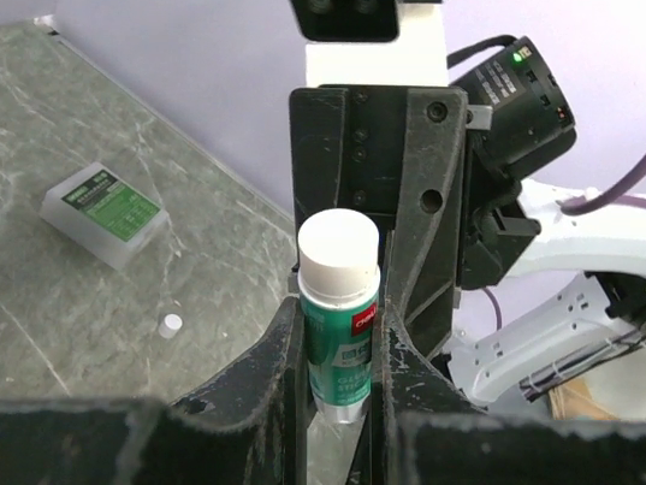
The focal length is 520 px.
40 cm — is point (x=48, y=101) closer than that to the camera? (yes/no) no
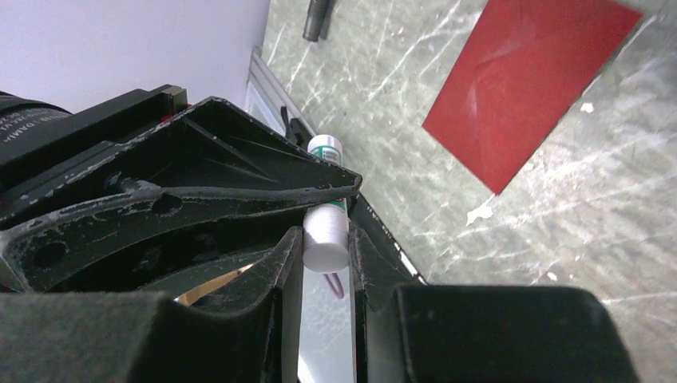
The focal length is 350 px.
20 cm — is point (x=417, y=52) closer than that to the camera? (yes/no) no
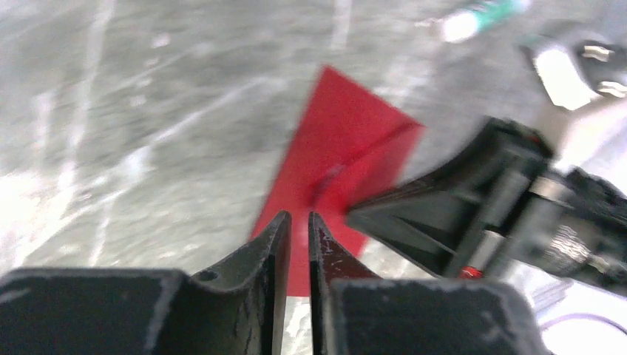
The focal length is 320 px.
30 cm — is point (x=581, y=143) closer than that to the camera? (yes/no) yes
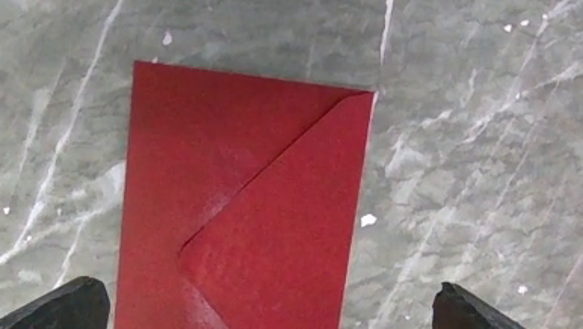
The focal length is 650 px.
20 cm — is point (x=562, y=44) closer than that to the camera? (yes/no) no
